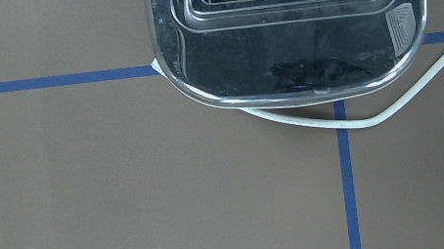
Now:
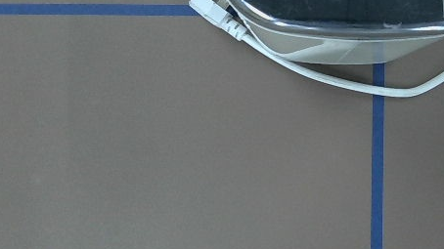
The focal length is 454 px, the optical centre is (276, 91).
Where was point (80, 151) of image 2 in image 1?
[66, 217]
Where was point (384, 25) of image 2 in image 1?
[315, 92]
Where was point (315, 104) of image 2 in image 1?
[283, 144]
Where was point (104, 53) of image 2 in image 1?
[77, 120]
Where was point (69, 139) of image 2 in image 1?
[54, 206]
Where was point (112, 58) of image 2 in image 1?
[86, 124]
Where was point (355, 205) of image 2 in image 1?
[333, 235]
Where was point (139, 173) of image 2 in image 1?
[124, 231]
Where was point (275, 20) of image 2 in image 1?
[218, 99]
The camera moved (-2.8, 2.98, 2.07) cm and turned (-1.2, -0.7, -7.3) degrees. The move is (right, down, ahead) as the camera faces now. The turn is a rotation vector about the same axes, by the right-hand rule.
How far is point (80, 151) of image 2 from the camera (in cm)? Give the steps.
Match in image 1: (66, 217)
Lens distortion: small
With the camera's turn undone = (66, 217) rotated by (1.2, 0.7, 7.3) degrees = (60, 179)
Parallax in y = 179 − 151 = 28 px
Pixels from centre = 179 − 91 = 88 px
Depth = (focal length × move down − pixels from centre × move ahead) / parallax = (454 × 2.98 − 88 × 2.07) / 28 = (1352.92 − 182.16) / 28 = 1170.76 / 28 = 41.8 cm
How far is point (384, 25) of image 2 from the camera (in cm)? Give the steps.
Match in image 1: (315, 92)
Lens distortion: small
With the camera's turn undone = (315, 92) rotated by (1.2, 0.7, 7.3) degrees = (321, 88)
Parallax in x = 321 − 384 = -63 px
Pixels from centre = 321 − 276 = 45 px
Depth = (focal length × move right − pixels from centre × move ahead) / parallax = (454 × (-2.8) − 45 × 2.07) / (-63) = (-1271.2 − 93.15) / (-63) = -1364.35 / (-63) = 21.7 cm
